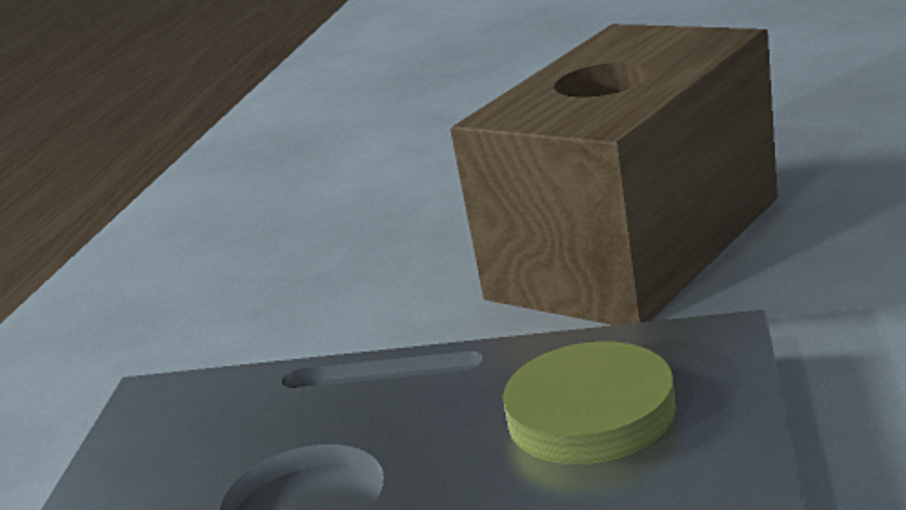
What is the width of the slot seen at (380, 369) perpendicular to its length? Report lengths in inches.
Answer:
0.3 in
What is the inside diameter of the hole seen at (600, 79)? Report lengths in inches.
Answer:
0.9 in
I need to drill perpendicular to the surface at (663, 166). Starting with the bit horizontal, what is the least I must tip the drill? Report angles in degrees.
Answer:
0 deg
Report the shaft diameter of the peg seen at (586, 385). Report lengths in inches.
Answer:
1.3 in
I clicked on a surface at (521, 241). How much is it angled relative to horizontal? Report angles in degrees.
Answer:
90 deg
